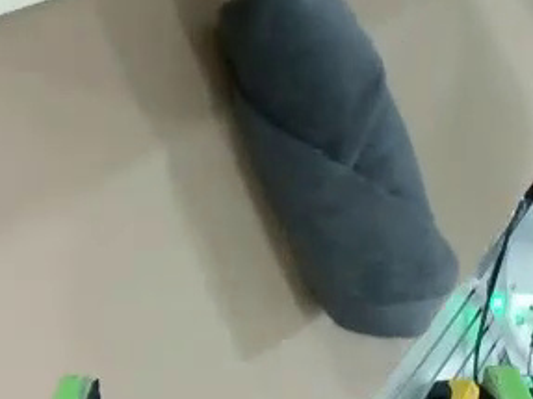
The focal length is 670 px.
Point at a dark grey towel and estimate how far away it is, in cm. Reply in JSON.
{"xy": [322, 125], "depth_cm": 36.3}
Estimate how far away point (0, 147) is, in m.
0.30
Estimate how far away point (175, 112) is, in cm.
37.4
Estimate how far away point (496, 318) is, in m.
0.88
